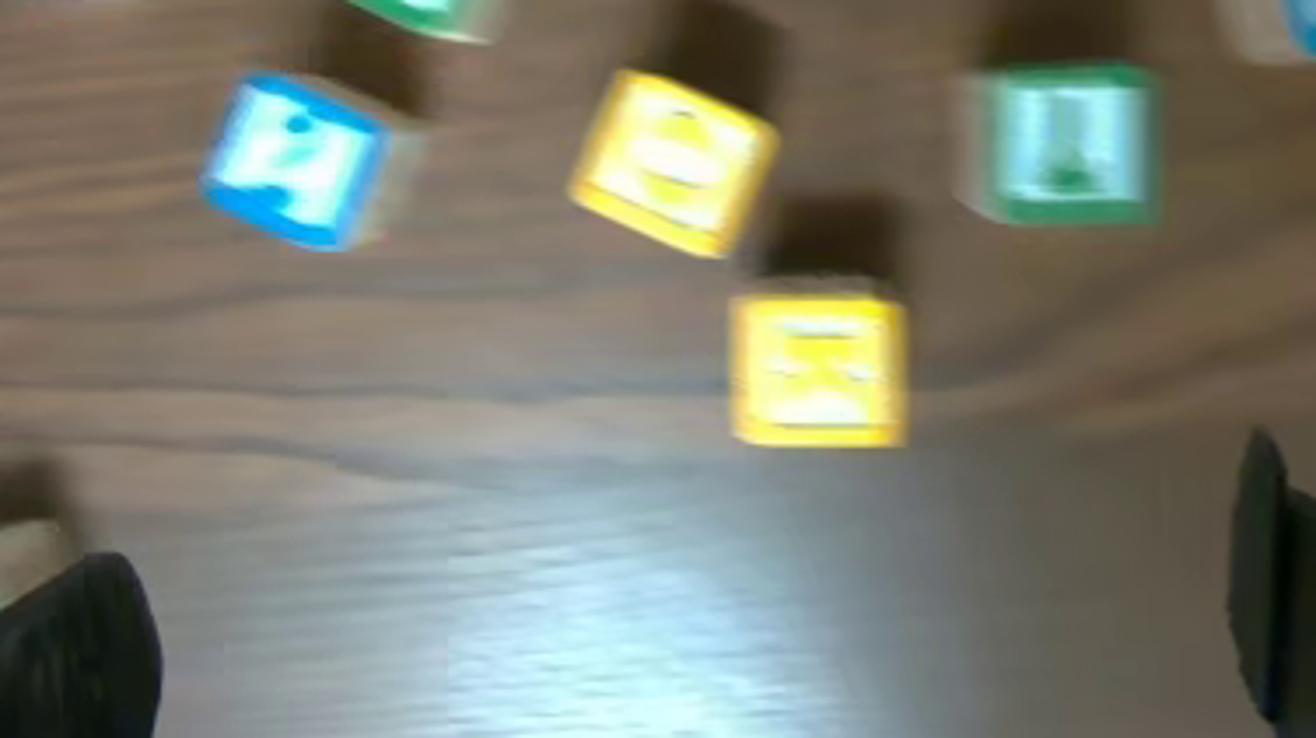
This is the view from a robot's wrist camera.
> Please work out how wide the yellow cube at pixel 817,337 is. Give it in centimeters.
3.5 centimeters
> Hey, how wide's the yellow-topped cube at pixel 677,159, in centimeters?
3.5 centimeters
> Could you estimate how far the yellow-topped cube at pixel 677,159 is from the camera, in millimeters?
231 millimeters
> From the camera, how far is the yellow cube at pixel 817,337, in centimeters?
23.2 centimeters
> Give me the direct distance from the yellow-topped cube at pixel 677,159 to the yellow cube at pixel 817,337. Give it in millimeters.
46 millimeters
